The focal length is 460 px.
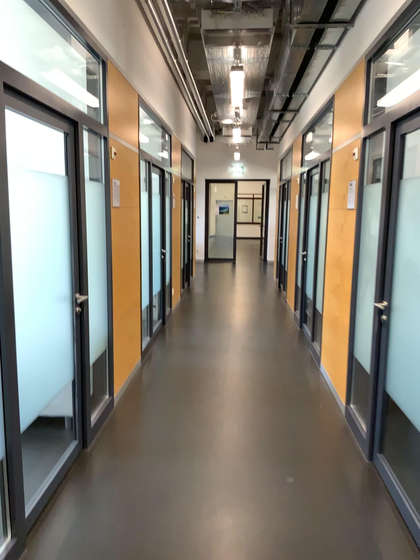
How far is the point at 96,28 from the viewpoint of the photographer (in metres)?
3.14

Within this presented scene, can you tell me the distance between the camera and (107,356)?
11.9ft

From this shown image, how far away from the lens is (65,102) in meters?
2.48

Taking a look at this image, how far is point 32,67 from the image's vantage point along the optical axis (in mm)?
3525

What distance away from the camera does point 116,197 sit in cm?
367

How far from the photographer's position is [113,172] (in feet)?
11.8

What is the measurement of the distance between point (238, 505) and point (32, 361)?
1723 mm

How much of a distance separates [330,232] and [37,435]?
2.79m

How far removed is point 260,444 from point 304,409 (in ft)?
2.29

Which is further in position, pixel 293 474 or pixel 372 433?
pixel 372 433

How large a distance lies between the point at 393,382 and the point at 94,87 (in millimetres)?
3115

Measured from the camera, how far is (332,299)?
399 cm

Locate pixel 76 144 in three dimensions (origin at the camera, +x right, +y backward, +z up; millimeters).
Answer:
(-771, -2703, 753)

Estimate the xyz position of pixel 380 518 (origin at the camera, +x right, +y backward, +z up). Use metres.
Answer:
(0.88, -2.39, -1.26)

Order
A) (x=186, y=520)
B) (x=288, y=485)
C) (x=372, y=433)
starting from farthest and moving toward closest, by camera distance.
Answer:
1. (x=372, y=433)
2. (x=288, y=485)
3. (x=186, y=520)

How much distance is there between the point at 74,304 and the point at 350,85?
104 inches

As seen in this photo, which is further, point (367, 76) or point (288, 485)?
point (367, 76)

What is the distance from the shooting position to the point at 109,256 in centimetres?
367

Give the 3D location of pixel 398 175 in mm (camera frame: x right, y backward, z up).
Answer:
(1061, -2609, 555)

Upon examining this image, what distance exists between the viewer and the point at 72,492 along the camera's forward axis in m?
2.57

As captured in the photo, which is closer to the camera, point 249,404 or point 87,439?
point 87,439

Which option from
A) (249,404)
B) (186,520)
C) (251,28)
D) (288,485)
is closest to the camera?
(186,520)

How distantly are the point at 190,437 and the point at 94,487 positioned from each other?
0.79m
